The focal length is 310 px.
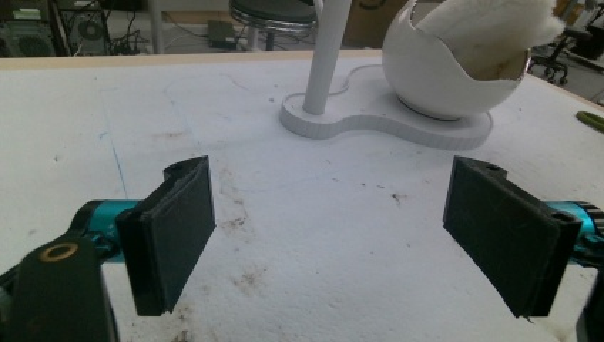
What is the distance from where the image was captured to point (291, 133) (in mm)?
275

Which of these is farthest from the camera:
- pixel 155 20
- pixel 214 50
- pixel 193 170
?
pixel 214 50

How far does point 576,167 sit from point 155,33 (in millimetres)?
1789

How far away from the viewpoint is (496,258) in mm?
79

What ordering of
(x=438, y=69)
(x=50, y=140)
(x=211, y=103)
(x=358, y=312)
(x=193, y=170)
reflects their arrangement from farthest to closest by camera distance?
(x=211, y=103)
(x=438, y=69)
(x=50, y=140)
(x=358, y=312)
(x=193, y=170)

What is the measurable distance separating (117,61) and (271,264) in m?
0.281

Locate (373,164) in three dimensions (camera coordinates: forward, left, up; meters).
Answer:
(0.263, -0.061, 0.006)

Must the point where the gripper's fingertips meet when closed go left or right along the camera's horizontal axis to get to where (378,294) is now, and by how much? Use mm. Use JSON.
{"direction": "right", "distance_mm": 32}

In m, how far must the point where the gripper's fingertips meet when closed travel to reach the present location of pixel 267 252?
0.081

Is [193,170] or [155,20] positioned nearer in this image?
[193,170]

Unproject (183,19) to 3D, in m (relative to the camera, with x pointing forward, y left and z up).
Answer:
(2.228, 0.865, 1.101)

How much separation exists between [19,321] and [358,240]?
17.1 cm

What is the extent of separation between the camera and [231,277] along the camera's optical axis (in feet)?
0.531

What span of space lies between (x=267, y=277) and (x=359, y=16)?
2525 millimetres

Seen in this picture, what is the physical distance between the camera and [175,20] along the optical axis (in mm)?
2231

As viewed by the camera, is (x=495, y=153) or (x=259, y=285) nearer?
(x=259, y=285)

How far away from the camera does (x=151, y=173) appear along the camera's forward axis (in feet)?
0.683

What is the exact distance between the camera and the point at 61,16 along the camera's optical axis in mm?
1255

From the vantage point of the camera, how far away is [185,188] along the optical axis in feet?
0.268

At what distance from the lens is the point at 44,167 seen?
0.639ft

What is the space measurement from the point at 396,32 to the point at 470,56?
0.071m

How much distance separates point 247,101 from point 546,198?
0.943 ft

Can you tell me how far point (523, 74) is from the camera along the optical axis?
0.922 ft

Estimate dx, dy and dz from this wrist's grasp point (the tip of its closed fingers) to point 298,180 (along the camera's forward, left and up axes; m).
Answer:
(0.116, 0.012, 0.001)

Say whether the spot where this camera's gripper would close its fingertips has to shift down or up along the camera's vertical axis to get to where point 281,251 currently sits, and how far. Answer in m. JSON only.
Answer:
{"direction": "down", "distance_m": 0.039}

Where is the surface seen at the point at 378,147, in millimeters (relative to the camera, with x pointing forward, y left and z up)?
(284, -70, 22)

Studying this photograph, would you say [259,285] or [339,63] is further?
[339,63]
